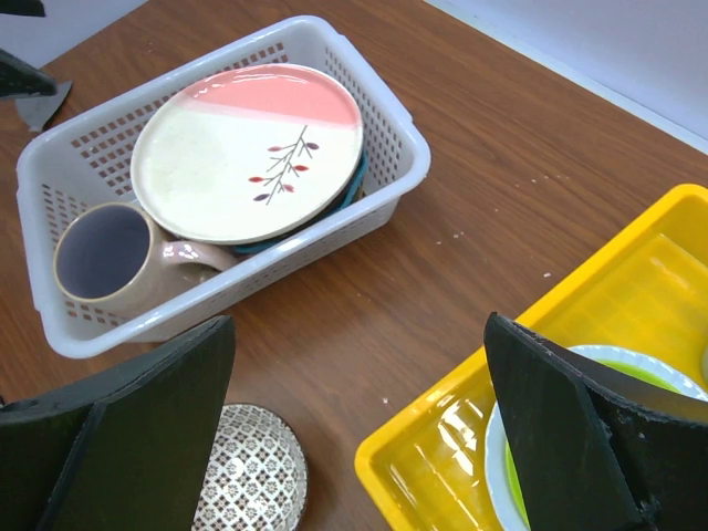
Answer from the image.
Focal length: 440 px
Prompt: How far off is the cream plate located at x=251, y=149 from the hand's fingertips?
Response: 29.0 cm

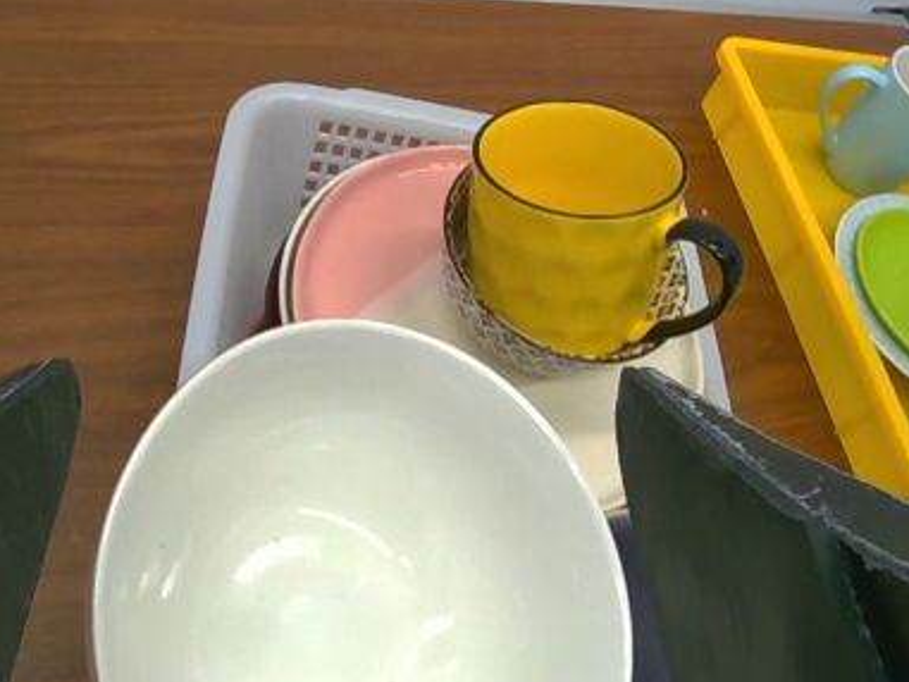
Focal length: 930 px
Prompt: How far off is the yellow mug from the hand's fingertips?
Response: 26.9 cm

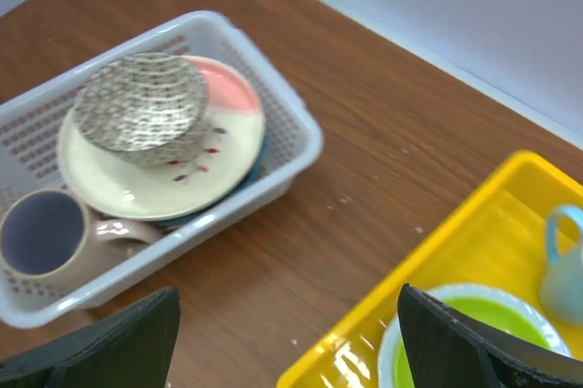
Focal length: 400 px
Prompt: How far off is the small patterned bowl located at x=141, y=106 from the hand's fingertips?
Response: 27.8 cm

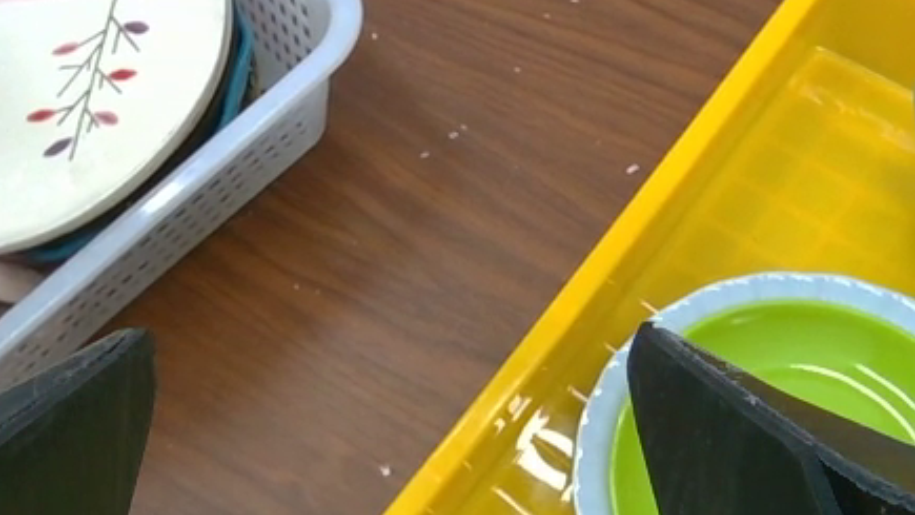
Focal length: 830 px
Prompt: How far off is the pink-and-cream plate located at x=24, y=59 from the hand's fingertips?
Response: 30.4 cm

